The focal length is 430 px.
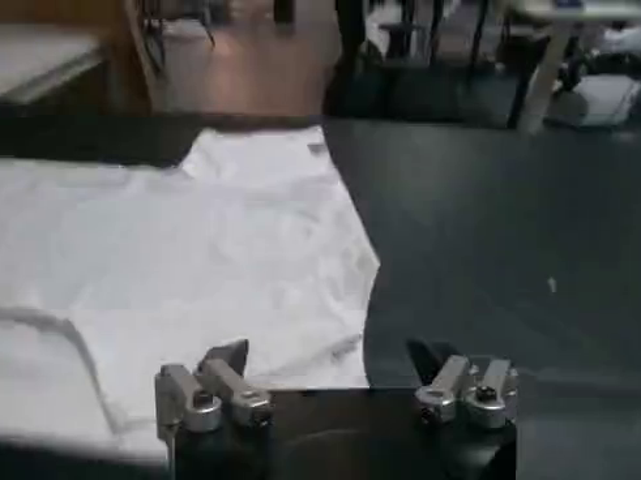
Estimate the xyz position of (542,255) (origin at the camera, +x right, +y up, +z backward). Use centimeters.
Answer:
(23.1, -1.6, -44.7)

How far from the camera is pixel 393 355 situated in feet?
1.12

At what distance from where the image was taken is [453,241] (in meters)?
0.47

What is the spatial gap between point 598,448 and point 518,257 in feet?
0.68

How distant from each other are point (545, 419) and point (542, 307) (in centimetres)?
12.1

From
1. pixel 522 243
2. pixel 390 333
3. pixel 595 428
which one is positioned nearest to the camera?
pixel 595 428

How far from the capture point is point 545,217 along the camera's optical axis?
19.78 inches

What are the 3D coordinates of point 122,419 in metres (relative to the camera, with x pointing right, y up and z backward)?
(-0.139, -0.126, -0.291)

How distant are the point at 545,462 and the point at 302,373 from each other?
17.0cm

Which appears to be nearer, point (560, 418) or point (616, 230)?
point (560, 418)

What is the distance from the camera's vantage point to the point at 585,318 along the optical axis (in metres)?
0.38

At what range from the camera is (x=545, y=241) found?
465mm

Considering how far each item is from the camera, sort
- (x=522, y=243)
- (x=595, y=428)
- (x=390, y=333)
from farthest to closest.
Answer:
(x=522, y=243) → (x=390, y=333) → (x=595, y=428)

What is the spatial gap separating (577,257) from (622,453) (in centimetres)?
21.9

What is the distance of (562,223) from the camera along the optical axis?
0.49 metres

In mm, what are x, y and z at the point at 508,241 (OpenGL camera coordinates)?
(204, -2, -466)

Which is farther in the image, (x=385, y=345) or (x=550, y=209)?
(x=550, y=209)

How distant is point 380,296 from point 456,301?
69 mm

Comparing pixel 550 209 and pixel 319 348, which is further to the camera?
pixel 550 209

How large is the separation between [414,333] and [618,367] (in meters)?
0.16

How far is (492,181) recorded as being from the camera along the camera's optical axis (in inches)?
22.52

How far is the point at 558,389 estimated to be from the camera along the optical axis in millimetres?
315

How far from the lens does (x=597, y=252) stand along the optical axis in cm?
44.9
